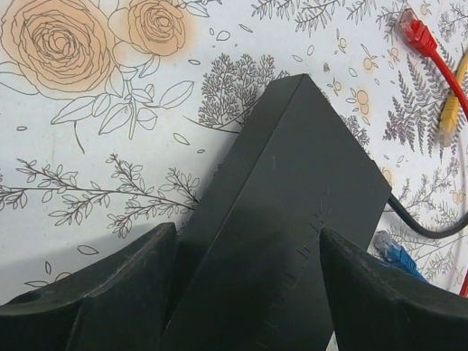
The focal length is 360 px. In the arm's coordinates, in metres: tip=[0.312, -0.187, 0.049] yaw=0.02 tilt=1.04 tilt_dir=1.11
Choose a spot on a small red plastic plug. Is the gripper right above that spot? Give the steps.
Small red plastic plug: pixel (419, 38)
Where the gripper would land: (248, 236)
Offset right in the picture ≈ 0.167 m
Offset up in the picture ≈ 0.132 m
Picture right, in the arm's axes = (cos(yaw), sin(yaw)) = (cos(0.02), sin(0.02)) = (1.000, 0.020)
Picture up, in the arm's axes = (-sin(yaw), cos(yaw)) = (-0.020, 1.000)
Move = offset right · picture right + offset up · picture up = 0.167 · (1.000, 0.020) + 0.132 · (-0.020, 1.000) = (0.164, 0.135) m
Goal = tip + move = (0.312, -0.187) + (0.164, 0.135) = (0.476, -0.052) m
Length of the move = √(0.164² + 0.135²) = 0.212 m
Lined up (within 0.02 m)? 0.212 ≥ 0.02, so no
